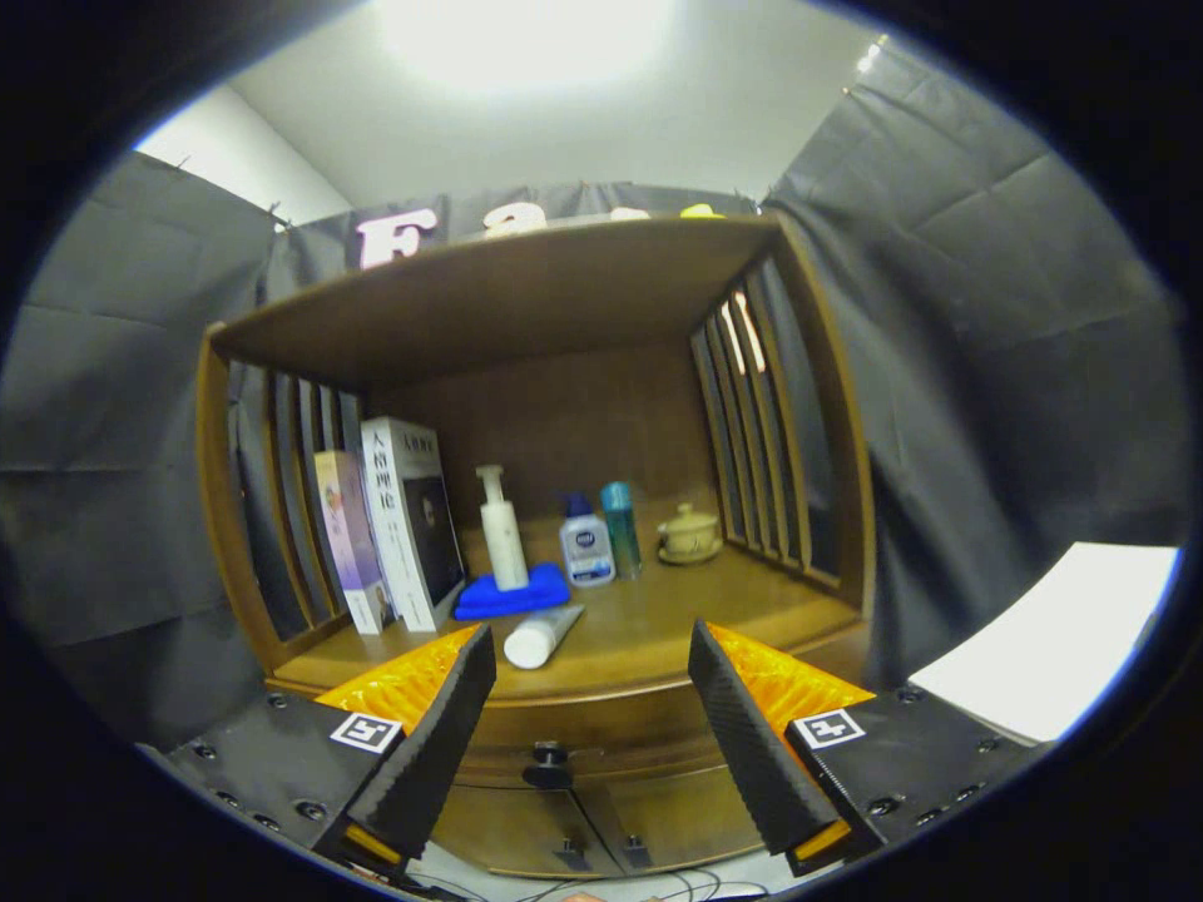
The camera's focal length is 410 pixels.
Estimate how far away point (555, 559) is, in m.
0.60
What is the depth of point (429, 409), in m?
0.59
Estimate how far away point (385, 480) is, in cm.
38.7
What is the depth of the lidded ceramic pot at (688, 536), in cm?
53.8
